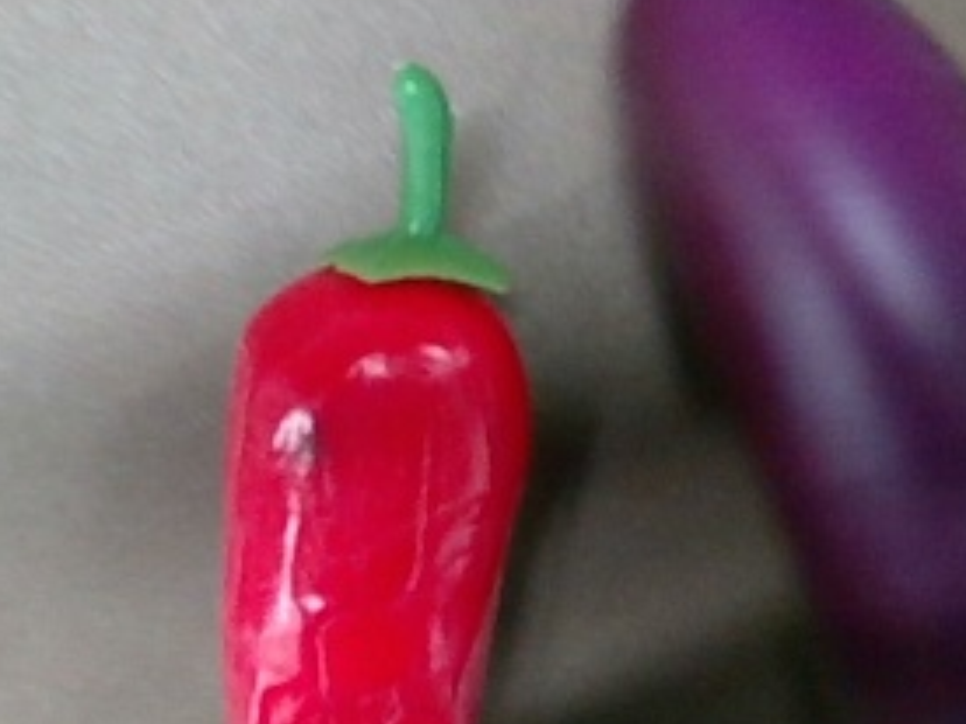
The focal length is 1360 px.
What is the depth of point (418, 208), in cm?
15.5
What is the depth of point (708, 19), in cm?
13.6
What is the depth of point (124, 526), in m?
0.161
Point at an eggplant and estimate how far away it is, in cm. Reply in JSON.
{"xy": [897, 313], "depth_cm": 12.0}
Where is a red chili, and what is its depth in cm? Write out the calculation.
Location: (376, 445)
Opposite edges: (225, 610), (490, 616)
Size in the image = √((490 − 225)² + (616 − 610)²) = 265 px
Physical size ≈ 2.4 cm
Distance from the camera = focal length × physical size / size in the image = 1360 × 2.4 / 265 = 12.3 cm
